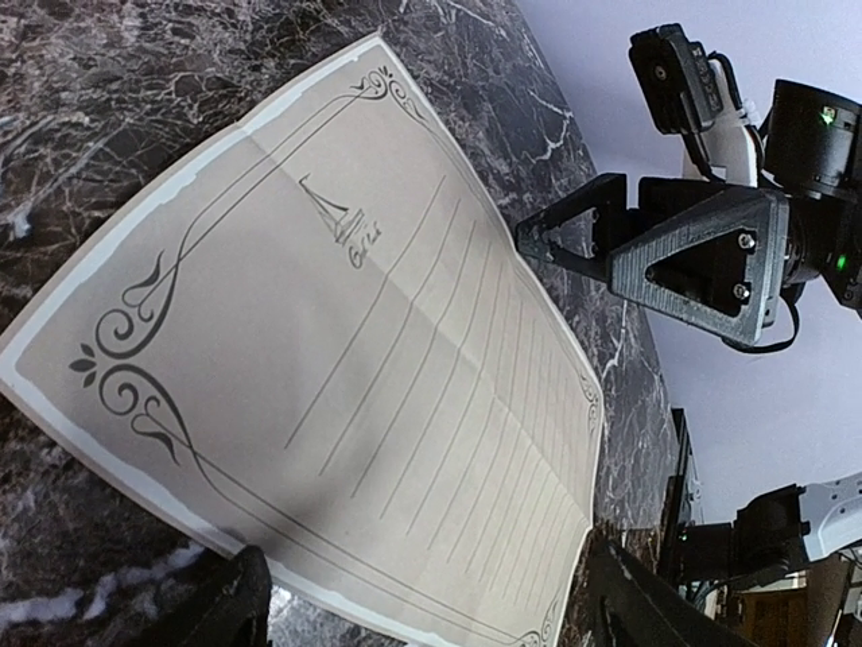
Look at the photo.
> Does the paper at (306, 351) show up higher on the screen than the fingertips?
Yes.
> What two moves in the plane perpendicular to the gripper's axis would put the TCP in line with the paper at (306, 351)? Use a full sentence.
The gripper should go 3.3 cm to the left and 3.1 cm up.
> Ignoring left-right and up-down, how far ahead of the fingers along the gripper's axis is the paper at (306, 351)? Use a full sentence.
Along the tool axis, the paper at (306, 351) sits beyond the tool tip by 4.5 cm.
